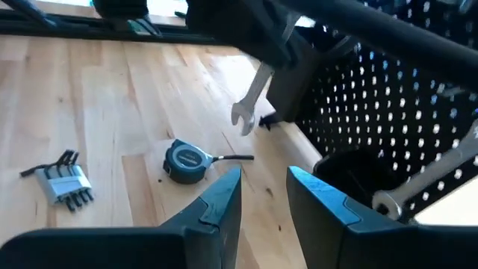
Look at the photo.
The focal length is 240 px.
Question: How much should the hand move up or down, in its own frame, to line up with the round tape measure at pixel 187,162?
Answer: Shift 10.2 centimeters down.

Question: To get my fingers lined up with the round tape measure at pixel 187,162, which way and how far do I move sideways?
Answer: Probably 9.0 centimeters to the left.

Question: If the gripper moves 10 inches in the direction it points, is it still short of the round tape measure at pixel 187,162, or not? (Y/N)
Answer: N

